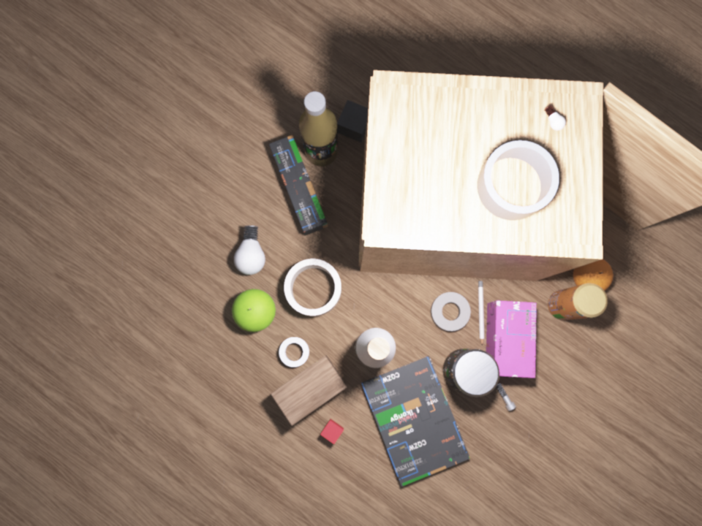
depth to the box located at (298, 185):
109 centimetres
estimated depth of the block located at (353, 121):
109 centimetres
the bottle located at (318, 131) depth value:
97 centimetres
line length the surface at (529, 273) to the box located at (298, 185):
41 centimetres
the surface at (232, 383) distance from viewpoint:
108 centimetres
